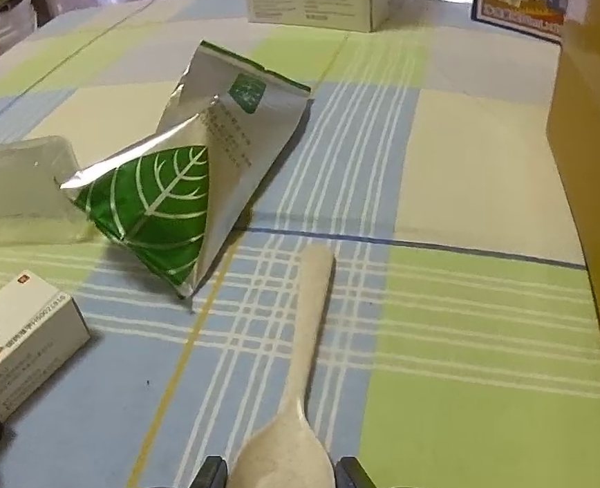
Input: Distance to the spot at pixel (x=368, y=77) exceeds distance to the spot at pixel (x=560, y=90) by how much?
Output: Seen from the camera, the spot at pixel (x=368, y=77) lies further off than the spot at pixel (x=560, y=90) by about 104 mm.
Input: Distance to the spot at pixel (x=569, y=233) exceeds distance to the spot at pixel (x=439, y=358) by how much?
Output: Seen from the camera, the spot at pixel (x=569, y=233) lies further off than the spot at pixel (x=439, y=358) by about 52 mm.
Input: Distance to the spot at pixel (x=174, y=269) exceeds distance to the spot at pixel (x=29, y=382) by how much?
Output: Seen from the camera, the spot at pixel (x=174, y=269) lies further off than the spot at pixel (x=29, y=382) by about 36 mm.
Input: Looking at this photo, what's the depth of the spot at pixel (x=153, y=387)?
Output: The range from the camera to the spot at pixel (x=153, y=387) is 193 mm.
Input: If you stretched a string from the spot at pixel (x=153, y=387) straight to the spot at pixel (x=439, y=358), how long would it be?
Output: The vector from the spot at pixel (x=153, y=387) to the spot at pixel (x=439, y=358) has a length of 115 mm.
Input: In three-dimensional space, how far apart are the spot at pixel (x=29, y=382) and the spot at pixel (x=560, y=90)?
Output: The 3D distance between the spot at pixel (x=29, y=382) and the spot at pixel (x=560, y=90) comes to 328 mm.
